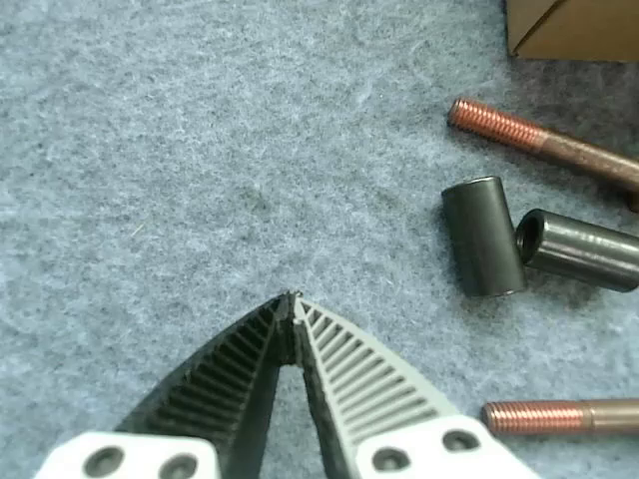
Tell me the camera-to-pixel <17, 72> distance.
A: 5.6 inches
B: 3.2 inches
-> A
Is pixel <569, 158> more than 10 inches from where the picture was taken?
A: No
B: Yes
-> A
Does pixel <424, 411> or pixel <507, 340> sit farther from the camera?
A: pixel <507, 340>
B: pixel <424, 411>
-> A
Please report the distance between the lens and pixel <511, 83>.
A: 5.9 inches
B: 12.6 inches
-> A
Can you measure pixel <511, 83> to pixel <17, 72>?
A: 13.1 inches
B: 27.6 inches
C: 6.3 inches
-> C
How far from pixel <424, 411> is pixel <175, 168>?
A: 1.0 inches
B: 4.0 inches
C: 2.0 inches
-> B
